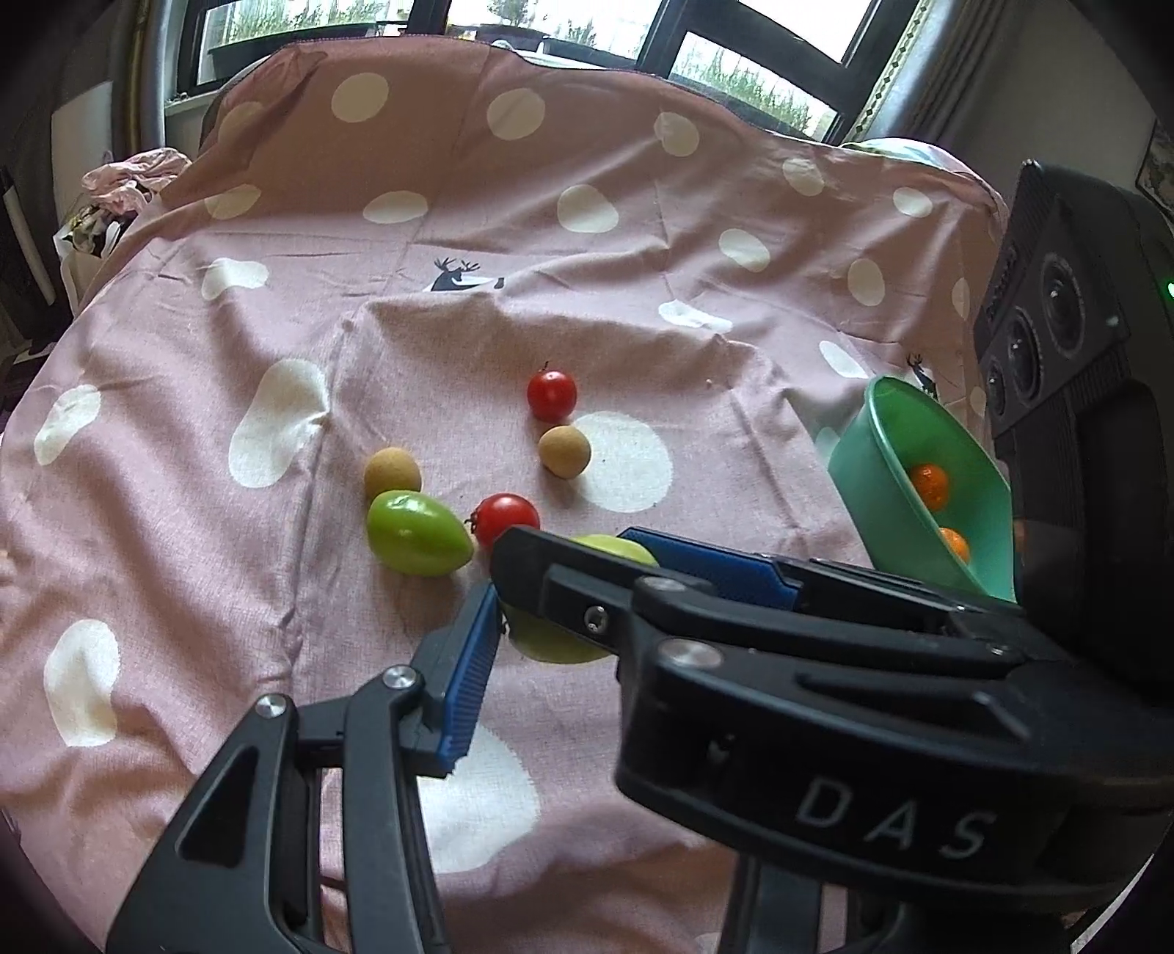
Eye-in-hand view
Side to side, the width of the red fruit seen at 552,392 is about 0.03 metres.
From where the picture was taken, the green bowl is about 0.31 metres away.
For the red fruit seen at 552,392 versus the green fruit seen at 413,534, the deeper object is the red fruit.
